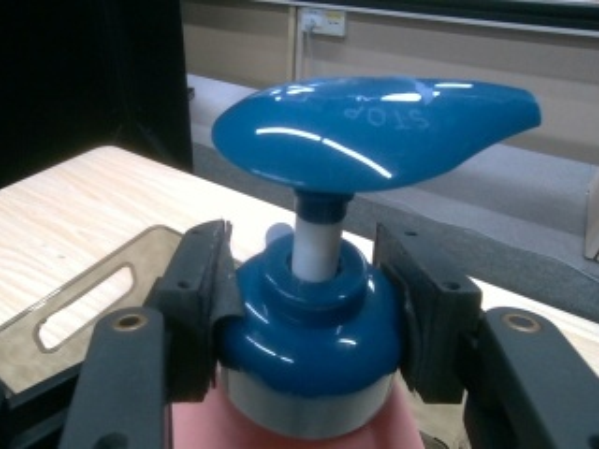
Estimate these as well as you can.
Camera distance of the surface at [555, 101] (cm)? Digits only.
132
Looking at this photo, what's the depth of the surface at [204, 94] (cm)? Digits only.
266
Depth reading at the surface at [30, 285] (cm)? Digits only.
36
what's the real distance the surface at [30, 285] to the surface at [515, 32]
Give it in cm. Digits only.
142
